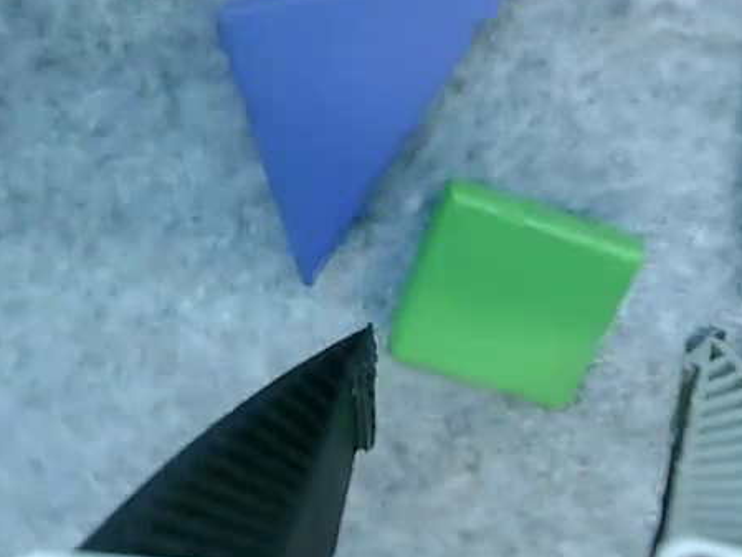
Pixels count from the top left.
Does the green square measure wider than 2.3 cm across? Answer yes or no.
Yes.

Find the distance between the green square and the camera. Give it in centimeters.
The camera is 12.8 cm from the green square.

